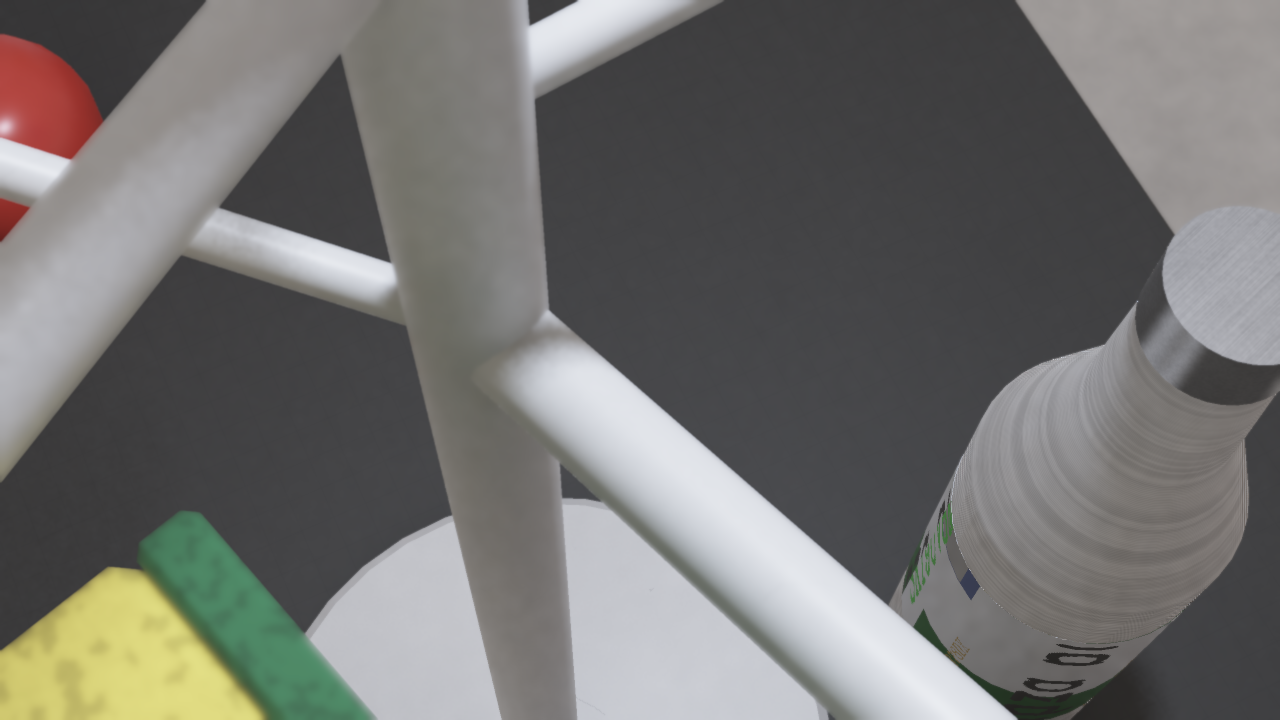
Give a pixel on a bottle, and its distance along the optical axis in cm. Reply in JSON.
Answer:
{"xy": [1107, 481], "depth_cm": 34.4}

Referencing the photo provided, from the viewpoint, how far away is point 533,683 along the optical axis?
0.358m

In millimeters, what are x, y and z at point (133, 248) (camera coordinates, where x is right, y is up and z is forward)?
(-36, 8, 125)

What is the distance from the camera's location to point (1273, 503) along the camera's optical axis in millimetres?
527

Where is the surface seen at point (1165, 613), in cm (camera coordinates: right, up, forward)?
(11.2, -5.4, 37.5)

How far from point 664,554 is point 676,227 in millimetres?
366

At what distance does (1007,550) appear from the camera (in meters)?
0.372

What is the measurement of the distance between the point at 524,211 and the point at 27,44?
38.8 centimetres

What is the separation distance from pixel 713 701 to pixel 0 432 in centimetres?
38.2

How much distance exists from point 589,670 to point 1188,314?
0.787 feet

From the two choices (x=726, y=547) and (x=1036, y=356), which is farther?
(x=1036, y=356)

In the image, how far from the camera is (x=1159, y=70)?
4.879ft

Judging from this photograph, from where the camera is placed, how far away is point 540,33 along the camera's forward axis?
17.6cm

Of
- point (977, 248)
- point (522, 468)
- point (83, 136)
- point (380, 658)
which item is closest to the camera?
point (522, 468)

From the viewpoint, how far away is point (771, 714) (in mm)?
484

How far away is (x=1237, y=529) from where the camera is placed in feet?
1.211

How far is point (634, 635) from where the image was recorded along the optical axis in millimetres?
493

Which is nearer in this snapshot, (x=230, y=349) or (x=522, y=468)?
(x=522, y=468)
